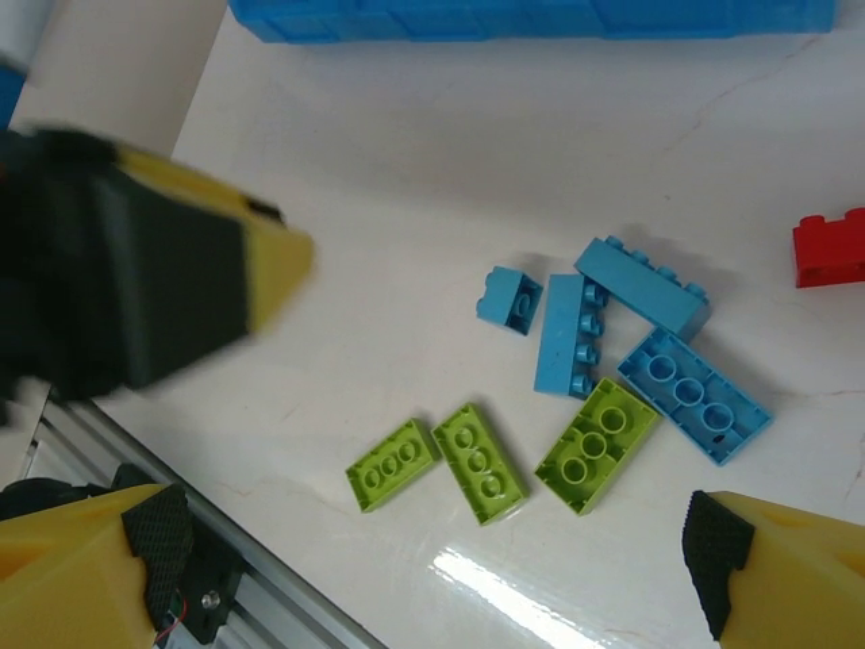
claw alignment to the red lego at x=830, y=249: Right 6 inches, up 0 inches
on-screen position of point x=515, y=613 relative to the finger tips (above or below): Below
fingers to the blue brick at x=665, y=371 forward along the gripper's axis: 6 inches
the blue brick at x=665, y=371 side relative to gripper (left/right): Right
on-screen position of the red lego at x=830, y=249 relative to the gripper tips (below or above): Above
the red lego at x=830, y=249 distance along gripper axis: 6 inches
